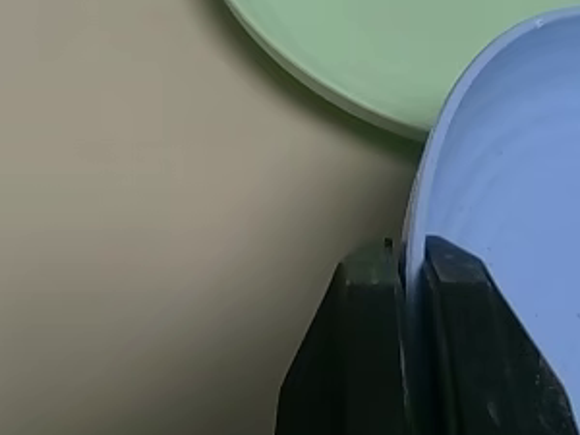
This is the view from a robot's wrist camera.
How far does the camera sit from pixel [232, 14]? 25.5 centimetres.
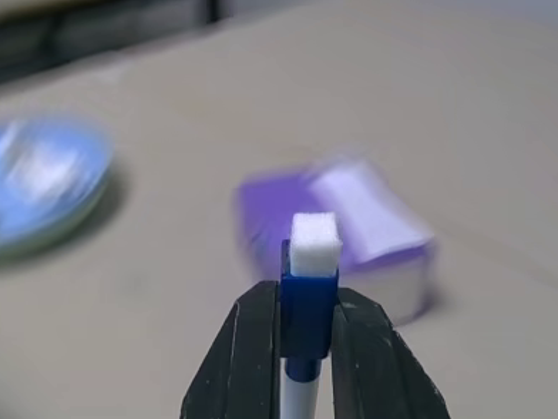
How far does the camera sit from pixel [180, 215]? 48.4 centimetres.
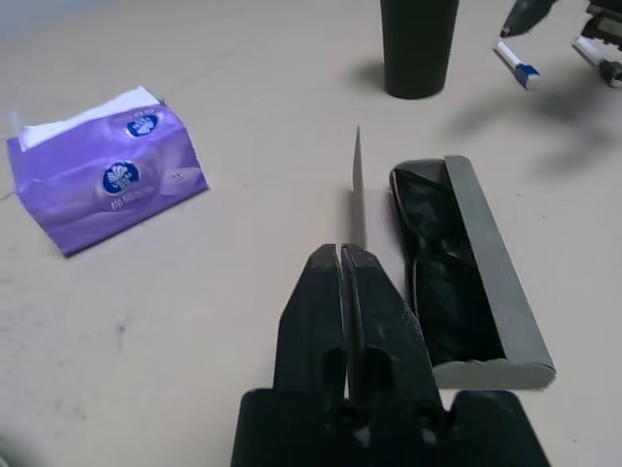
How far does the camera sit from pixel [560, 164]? 27.9 centimetres.
